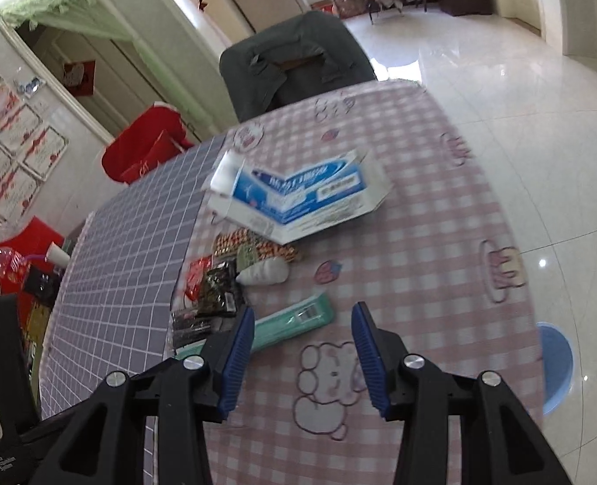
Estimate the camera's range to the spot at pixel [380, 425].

~15.4 cm.

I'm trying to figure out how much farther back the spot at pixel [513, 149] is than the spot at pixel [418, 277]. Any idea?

~71.8 cm.

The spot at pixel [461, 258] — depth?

~19.0 cm.

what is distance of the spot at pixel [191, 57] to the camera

~158.7 cm.

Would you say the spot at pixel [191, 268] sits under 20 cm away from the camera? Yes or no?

No.

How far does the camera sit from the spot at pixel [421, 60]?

~159.6 cm.

